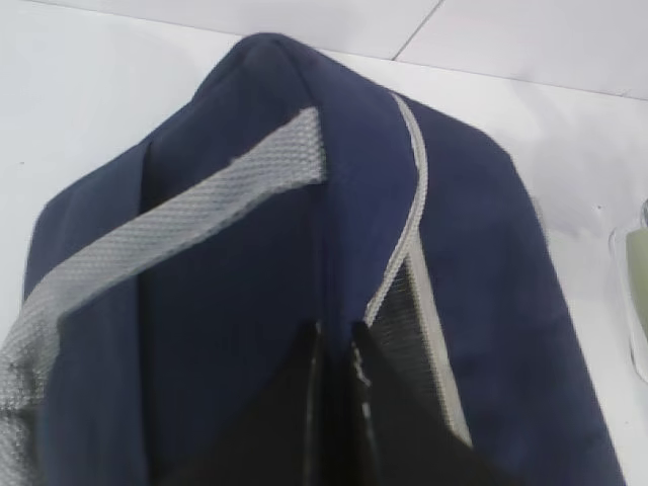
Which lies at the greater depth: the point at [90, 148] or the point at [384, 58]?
The point at [384, 58] lies farther out.
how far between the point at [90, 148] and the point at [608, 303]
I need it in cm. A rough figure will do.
Around 50 cm.
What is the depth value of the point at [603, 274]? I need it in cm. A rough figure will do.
Close to 53 cm.
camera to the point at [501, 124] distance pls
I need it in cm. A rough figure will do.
Around 56 cm.
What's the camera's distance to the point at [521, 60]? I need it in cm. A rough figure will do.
The camera is 57 cm from the point at [521, 60].
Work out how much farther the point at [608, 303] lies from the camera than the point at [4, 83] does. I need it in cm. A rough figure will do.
Roughly 19 cm farther from the camera.
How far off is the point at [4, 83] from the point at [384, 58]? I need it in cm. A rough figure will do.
34 cm
